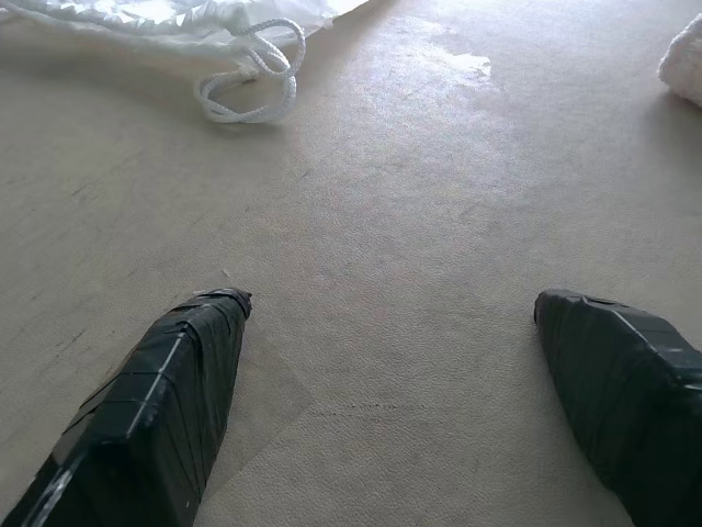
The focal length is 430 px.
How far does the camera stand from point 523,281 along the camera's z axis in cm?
11.1

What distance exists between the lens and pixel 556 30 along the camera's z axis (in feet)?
0.697

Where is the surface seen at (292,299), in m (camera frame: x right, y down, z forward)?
(-0.014, 0.008, 0.107)

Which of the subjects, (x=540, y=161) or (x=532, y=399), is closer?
(x=532, y=399)

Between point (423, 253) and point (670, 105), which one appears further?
point (670, 105)

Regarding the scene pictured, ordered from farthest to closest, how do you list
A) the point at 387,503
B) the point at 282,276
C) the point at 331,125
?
the point at 331,125, the point at 282,276, the point at 387,503

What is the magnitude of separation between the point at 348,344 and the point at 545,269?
57mm

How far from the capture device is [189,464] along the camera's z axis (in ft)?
0.216

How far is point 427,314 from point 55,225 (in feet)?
0.354

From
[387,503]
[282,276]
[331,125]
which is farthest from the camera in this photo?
[331,125]

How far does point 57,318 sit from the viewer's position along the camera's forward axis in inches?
3.96

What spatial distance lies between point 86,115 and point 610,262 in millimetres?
183

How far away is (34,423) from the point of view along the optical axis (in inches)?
3.37

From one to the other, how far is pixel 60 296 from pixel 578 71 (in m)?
0.210

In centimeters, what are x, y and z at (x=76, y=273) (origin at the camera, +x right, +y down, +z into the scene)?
(-7.0, 0.1, 11.0)

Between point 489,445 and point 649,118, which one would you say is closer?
point 489,445

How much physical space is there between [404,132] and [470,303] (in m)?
0.072

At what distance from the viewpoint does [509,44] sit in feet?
0.657

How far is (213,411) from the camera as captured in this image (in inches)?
2.87

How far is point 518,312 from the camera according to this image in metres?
0.105

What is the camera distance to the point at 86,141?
0.150 m

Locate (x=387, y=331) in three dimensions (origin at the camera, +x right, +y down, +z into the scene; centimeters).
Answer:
(0.9, 1.5, 10.1)

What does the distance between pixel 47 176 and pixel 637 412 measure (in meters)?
0.169
